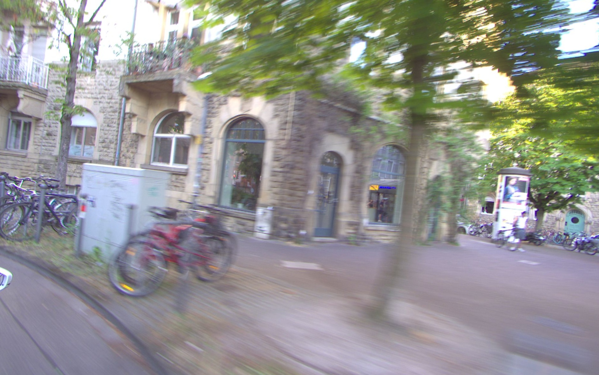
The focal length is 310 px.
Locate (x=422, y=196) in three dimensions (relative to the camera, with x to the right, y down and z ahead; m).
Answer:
(1.35, 0.00, 3.41)

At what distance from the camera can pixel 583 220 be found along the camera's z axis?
27724 mm

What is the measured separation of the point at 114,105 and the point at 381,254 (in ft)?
37.4

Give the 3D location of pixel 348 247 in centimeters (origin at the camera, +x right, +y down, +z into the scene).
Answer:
(141, 148, 919)

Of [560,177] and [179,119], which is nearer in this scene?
[179,119]

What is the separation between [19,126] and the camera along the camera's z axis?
14.4 metres

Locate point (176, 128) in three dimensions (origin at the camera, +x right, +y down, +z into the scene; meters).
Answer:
(-5.81, -3.00, 14.36)

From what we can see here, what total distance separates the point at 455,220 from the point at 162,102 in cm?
1256

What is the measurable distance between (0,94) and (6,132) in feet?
5.24

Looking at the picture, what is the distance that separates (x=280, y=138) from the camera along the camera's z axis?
880 centimetres

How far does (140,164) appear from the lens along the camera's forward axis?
11497mm

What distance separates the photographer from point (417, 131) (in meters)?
3.37

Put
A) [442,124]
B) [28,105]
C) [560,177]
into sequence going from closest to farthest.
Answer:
[442,124]
[28,105]
[560,177]

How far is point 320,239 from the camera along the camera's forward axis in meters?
9.39

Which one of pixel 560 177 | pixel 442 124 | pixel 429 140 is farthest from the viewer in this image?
pixel 560 177

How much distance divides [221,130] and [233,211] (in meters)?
2.53

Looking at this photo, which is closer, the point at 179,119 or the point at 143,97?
the point at 143,97

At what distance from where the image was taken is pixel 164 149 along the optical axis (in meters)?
13.9

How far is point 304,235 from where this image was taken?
9015mm

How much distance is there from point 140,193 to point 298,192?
480 centimetres

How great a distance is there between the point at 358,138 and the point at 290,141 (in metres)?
2.47

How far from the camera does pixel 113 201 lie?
4.97 m

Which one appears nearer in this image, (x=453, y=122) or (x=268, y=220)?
(x=453, y=122)
